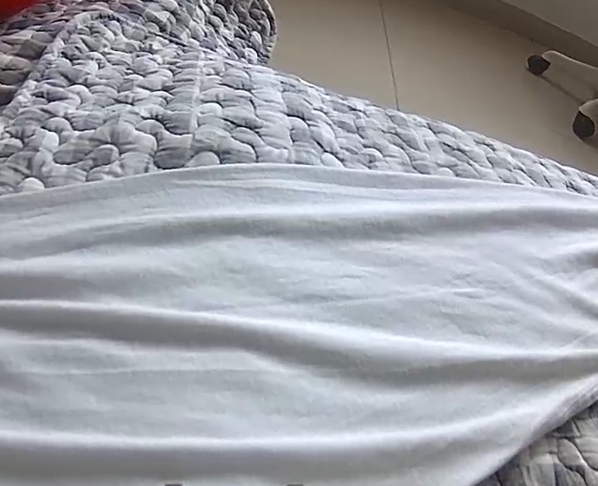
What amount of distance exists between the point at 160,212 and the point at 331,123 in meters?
0.139

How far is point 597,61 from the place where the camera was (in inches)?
80.93

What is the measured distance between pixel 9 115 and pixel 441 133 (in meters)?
0.263

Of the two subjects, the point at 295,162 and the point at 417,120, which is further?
the point at 417,120

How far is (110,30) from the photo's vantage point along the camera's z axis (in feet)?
1.279

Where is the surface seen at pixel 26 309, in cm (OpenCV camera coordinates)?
(-9.3, 2.1, 19.6)

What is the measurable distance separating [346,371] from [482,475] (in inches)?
2.52

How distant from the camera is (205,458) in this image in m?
0.177

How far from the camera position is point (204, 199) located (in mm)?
260

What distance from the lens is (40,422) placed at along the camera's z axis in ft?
0.559

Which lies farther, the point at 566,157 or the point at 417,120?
the point at 566,157

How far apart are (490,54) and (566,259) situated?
5.290 feet

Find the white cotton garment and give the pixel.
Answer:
[158,337]

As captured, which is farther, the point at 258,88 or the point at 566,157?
the point at 566,157

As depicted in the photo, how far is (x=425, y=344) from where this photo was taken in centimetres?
24.2

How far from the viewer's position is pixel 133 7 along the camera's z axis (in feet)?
1.402

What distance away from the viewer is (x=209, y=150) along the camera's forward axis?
0.940 ft

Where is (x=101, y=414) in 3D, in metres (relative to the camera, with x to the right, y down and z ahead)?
(-0.061, 0.052, 0.178)
